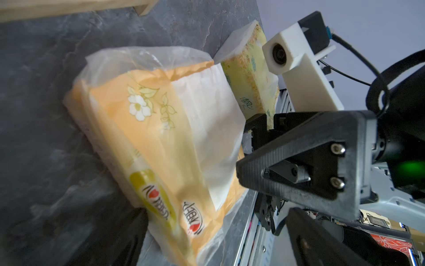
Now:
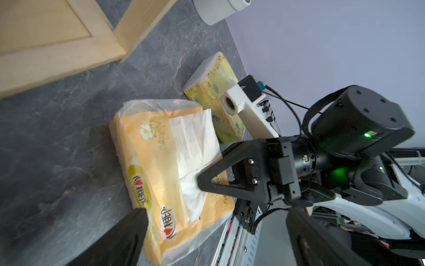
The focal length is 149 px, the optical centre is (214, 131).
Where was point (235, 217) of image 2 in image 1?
[255, 214]
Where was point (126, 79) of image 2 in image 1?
[149, 39]
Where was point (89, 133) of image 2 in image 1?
hidden
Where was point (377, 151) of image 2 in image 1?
out of view
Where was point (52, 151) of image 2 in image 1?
[50, 128]
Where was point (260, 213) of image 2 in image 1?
[276, 209]
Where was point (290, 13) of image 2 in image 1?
out of view
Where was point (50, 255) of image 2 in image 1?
out of view
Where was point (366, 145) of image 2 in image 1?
out of view
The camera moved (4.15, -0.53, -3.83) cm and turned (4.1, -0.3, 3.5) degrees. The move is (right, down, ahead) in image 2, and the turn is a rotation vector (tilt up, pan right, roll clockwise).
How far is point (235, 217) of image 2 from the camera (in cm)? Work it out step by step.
Match in image 1: (255, 214)
Lens distortion: small, but non-square pixels can throw off triangulation
Depth ≈ 29.1 cm
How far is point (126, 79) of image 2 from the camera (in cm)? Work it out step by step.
Match in image 1: (149, 39)
Lens distortion: small, but non-square pixels can throw off triangulation
Depth ≈ 16.8 cm
